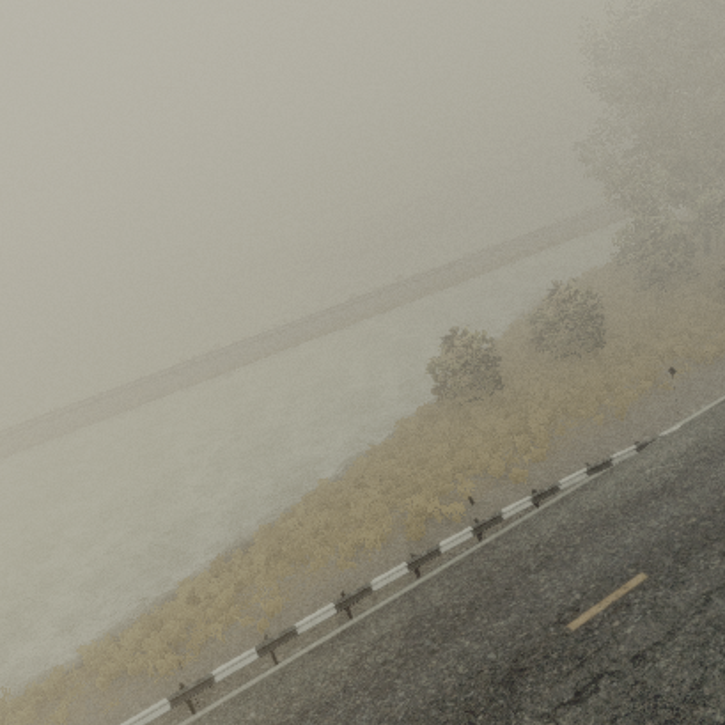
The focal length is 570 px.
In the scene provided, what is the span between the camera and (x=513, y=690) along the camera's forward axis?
11158mm

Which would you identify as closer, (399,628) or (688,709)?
(688,709)

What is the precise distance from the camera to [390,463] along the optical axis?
20.5m

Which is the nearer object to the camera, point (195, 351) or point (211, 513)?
point (211, 513)

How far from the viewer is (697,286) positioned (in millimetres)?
28905

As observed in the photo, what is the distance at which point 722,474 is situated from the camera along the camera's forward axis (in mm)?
15127

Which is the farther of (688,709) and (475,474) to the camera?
(475,474)

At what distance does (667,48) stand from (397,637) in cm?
2878

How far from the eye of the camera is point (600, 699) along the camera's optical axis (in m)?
10.5

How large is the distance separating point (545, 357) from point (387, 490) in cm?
1075

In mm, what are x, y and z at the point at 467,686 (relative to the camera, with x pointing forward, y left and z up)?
(11507, -2065, -6382)

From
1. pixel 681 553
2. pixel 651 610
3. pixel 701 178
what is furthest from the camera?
pixel 701 178

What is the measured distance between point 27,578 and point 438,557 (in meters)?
16.6

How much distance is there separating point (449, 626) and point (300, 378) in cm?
2378

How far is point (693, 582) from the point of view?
40.2 ft

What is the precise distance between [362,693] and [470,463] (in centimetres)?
885

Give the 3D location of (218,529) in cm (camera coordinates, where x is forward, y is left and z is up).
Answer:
(2124, 530, -612)

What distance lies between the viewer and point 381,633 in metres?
13.5

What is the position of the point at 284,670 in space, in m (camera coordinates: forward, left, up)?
(13.36, 1.79, -7.05)

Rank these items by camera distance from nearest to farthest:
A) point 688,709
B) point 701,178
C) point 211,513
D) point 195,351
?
point 688,709, point 211,513, point 701,178, point 195,351

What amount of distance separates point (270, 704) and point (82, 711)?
17.2ft
